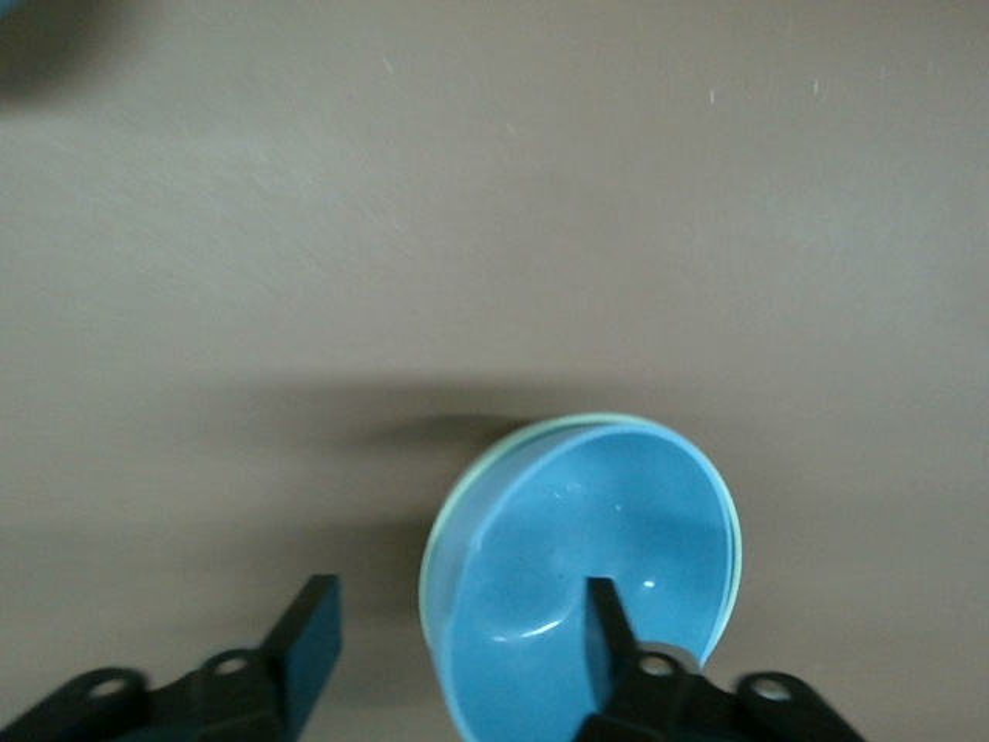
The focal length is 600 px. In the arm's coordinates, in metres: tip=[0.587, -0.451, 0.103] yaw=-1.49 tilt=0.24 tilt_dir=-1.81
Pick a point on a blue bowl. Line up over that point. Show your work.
Blue bowl: pixel (604, 532)
Where the gripper would land: (422, 481)
Gap right in the picture ≈ 0.078 m
Gap up in the picture ≈ -0.024 m
Picture right, in the arm's axes = (cos(yaw), sin(yaw)) = (cos(-1.49), sin(-1.49)) = (0.081, -0.997)
Picture up, in the arm's axes = (-sin(yaw), cos(yaw)) = (0.997, 0.081)
Move = gap right × picture right + gap up × picture up = 0.078 × (0.081, -0.997) + (-0.024) × (0.997, 0.081) = (-0.018, -0.080) m
Goal = tip + move = (0.587, -0.451) + (-0.018, -0.080) = (0.569, -0.531) m
Length of the move = √((-0.018)² + (-0.080)²) = 0.082 m
Lined up to begin with (within 0.02 m)? 0.082 ≥ 0.02, so no
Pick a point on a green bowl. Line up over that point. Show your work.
Green bowl: pixel (438, 529)
Where the gripper would land: (422, 481)
Gap right in the picture ≈ 0.005 m
Gap up in the picture ≈ -0.016 m
Picture right, in the arm's axes = (cos(yaw), sin(yaw)) = (cos(-1.49), sin(-1.49)) = (0.081, -0.997)
Picture up, in the arm's axes = (-sin(yaw), cos(yaw)) = (0.997, 0.081)
Move = gap right × picture right + gap up × picture up = 0.005 × (0.081, -0.997) + (-0.016) × (0.997, 0.081) = (-0.016, -0.006) m
Goal = tip + move = (0.587, -0.451) + (-0.016, -0.006) = (0.571, -0.457) m
Length of the move = √((-0.016)² + (-0.006)²) = 0.017 m
Lined up to begin with (within 0.02 m)? 0.017 < 0.02, so yes
